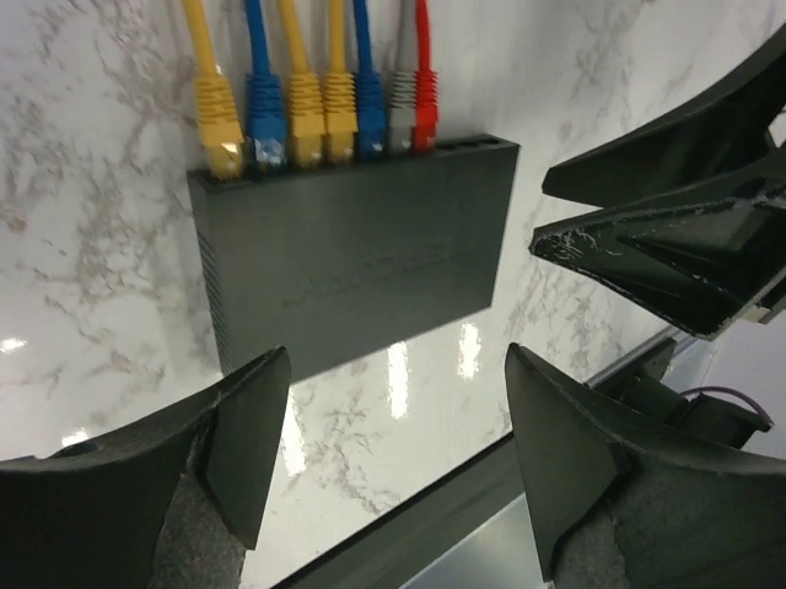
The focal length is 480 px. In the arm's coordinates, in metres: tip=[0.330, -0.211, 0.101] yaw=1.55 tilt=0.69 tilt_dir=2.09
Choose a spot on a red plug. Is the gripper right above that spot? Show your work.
Red plug: at (426, 101)
Where the gripper would land: (297, 269)
Offset right in the picture ≈ 0.072 m
Offset up in the picture ≈ 0.058 m
Picture right, in the arm's axes = (cos(yaw), sin(yaw)) = (cos(1.55), sin(1.55)) = (0.021, 1.000)
Picture up, in the arm's axes = (-sin(yaw), cos(yaw)) = (-1.000, 0.021)
Move = offset right * picture right + offset up * picture up = 0.072 * (0.021, 1.000) + 0.058 * (-1.000, 0.021) = (-0.056, 0.073) m
New position = tip + move = (0.330, -0.211) + (-0.056, 0.073) = (0.274, -0.138) m
Length of the move = sqrt((-0.056)^2 + 0.073^2) = 0.092 m
Lined up (within 0.02 m)? 0.092 >= 0.02, so no
